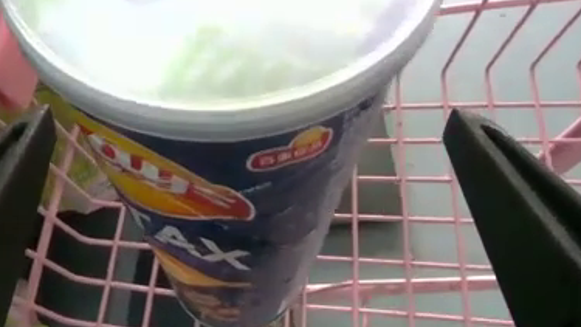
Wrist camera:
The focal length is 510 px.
Question: Verify: the point at 194,295 has smaller depth from the camera than the point at 471,130. Yes or no?
Answer: No

Question: Verify: the point at 524,320 has smaller depth from the camera than the point at 285,248. Yes or no?
Answer: Yes

Question: Verify: the point at 259,242 has smaller depth from the camera than the point at 377,196. Yes or no?
Answer: Yes

